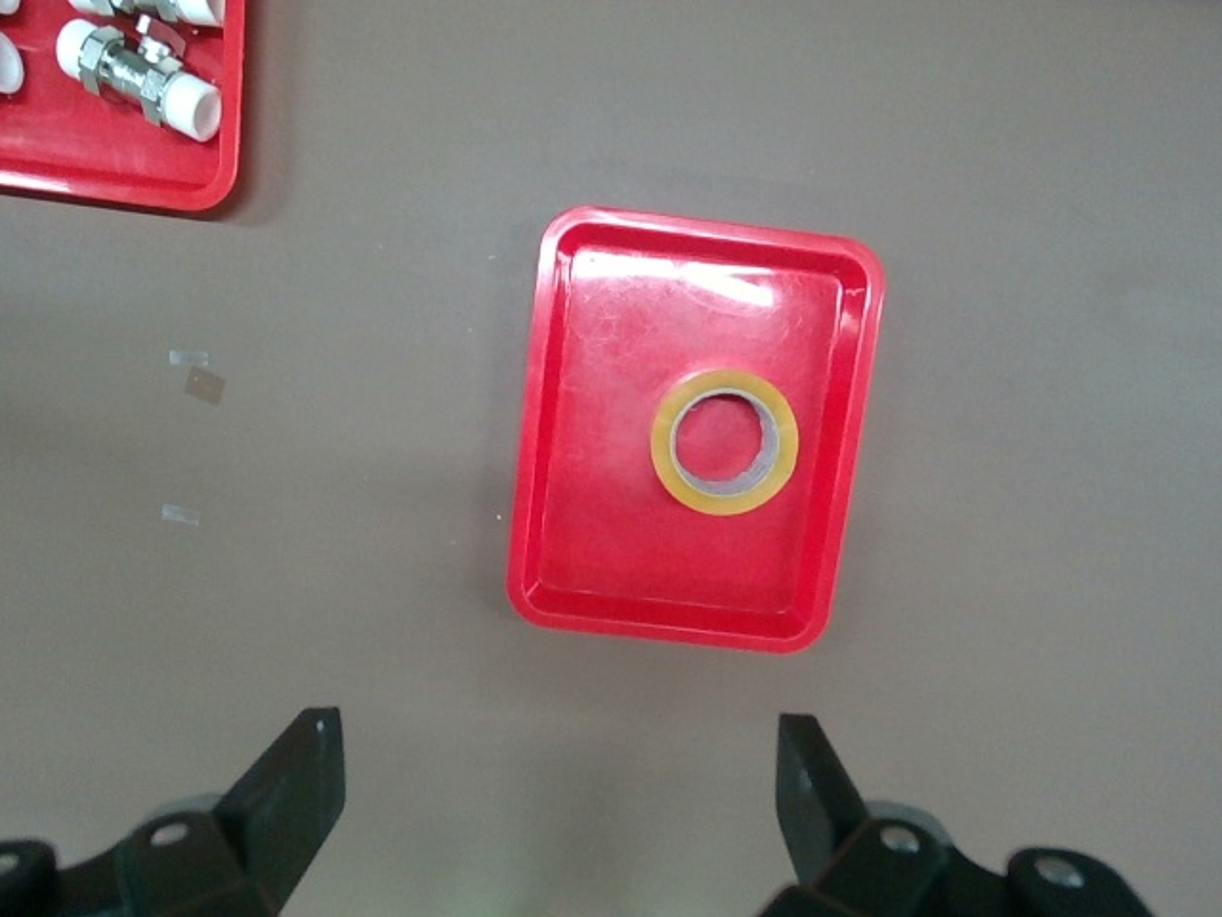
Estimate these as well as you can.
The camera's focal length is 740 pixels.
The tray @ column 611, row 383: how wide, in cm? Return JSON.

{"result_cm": 26.4}

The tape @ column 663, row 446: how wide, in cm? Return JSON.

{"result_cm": 11.1}

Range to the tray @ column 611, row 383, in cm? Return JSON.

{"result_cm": 60.2}

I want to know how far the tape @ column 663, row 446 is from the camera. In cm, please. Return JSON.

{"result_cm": 56.5}

